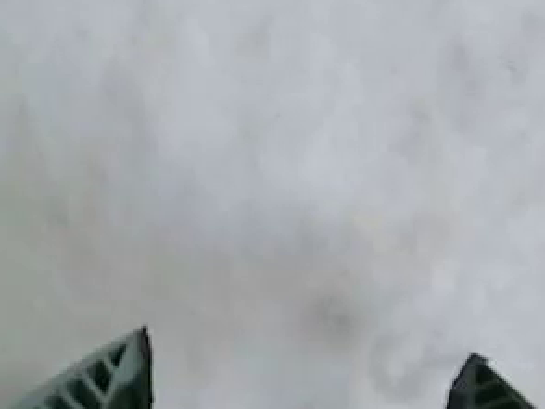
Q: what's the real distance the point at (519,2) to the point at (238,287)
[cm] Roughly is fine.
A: ~7 cm
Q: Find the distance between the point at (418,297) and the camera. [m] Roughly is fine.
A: 0.14 m or so.
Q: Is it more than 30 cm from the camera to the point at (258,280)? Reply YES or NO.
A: NO
